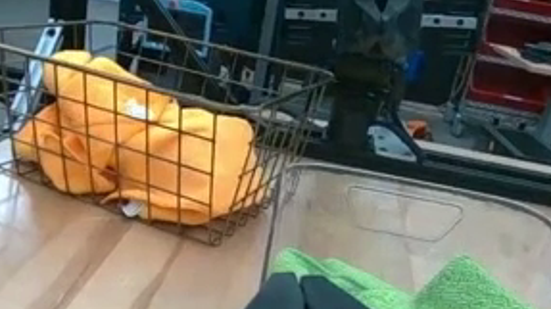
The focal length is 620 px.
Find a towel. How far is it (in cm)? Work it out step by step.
Pixel: (148, 152)
Endpoints: (123, 201), (170, 96)
Apparent span = √((170 − 123)² + (201 − 96)²) = 115 px
True span ≈ 9.7 cm
Distance = focal length × true span ÷ apparent span = 620 × 9.7 ÷ 115 = 52.3 cm
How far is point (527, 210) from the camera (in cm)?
69.5
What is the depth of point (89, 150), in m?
0.536
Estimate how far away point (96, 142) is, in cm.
53.2
